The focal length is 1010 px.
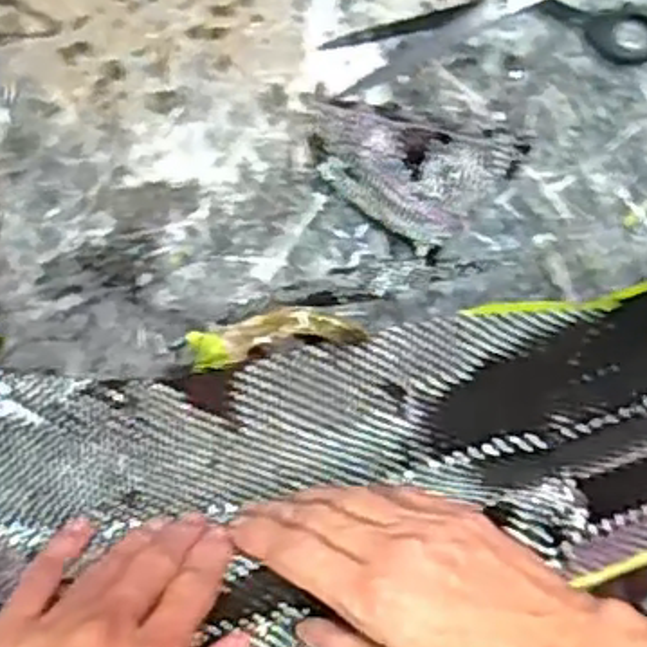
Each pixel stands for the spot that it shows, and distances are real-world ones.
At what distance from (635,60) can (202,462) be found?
378 millimetres

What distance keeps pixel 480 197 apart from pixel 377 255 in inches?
2.97

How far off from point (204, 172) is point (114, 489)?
0.833 ft

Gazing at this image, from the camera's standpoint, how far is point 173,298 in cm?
66.5

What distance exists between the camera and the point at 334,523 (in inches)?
16.99

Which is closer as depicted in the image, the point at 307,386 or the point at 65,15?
the point at 307,386

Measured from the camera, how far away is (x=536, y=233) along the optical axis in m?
0.636

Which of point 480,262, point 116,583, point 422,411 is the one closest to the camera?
point 116,583

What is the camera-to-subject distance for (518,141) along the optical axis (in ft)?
2.107

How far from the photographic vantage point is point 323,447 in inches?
20.20

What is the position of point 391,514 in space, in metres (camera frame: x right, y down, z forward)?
(0.030, 0.083, 0.435)

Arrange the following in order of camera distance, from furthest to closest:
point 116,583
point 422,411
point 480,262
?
point 480,262 > point 422,411 > point 116,583

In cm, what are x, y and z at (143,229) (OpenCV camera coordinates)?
(-11.2, -5.9, 66.7)

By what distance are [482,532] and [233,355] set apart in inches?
6.40

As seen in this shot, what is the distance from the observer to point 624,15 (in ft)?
2.074

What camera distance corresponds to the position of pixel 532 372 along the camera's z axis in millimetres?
514

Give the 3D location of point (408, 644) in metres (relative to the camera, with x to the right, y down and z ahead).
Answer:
(0.034, 0.129, 0.402)

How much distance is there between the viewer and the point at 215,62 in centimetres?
66.4

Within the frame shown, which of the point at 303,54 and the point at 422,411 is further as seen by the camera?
the point at 303,54

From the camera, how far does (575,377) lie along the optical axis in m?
0.511

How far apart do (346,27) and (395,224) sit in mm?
134

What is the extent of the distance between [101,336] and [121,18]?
20.1cm
